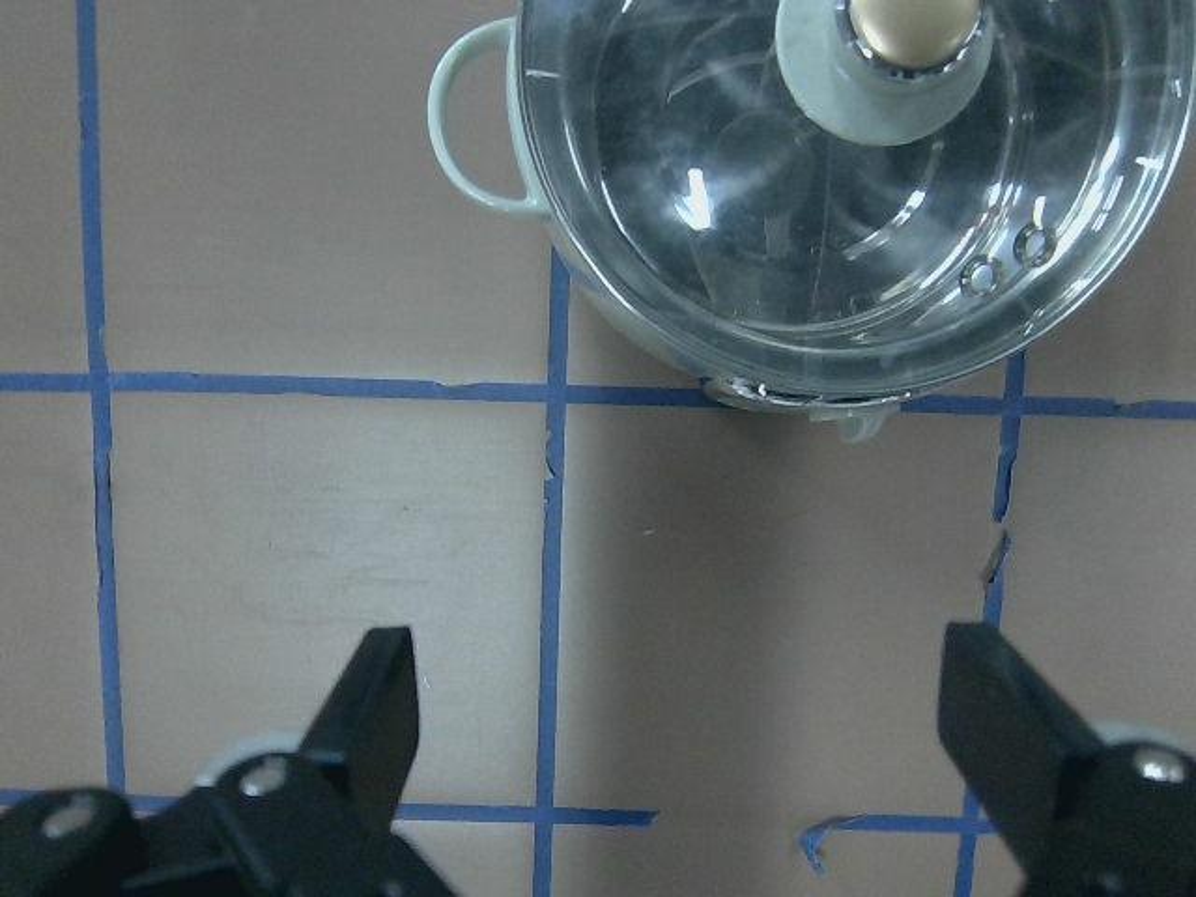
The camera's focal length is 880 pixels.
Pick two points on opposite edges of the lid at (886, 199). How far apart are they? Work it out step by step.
Physical size ≈ 21.4 cm
Edges: (550, 199), (1157, 199)
Apparent size = 1157 − 550 = 607 px
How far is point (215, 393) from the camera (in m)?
0.461
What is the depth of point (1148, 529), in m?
0.470
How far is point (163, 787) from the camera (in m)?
0.489
